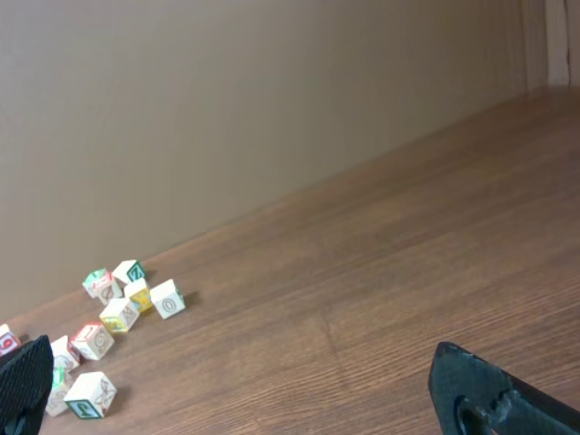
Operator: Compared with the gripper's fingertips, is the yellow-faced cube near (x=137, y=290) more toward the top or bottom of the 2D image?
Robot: Top.
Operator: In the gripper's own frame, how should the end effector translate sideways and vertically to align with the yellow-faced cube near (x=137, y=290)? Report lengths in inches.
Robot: left by 5.3, down by 8.7
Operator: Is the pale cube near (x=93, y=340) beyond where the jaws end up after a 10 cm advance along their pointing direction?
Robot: Yes.
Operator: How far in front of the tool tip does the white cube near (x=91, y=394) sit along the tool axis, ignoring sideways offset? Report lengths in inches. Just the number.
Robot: 7.3
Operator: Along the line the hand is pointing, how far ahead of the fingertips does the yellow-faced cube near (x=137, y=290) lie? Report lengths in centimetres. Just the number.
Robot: 34.0
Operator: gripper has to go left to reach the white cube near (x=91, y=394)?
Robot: Yes.
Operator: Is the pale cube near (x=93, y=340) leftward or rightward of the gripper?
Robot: left
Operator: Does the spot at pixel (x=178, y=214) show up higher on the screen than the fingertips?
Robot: Yes.
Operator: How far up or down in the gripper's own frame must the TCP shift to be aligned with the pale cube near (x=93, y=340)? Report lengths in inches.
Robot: down by 9.6
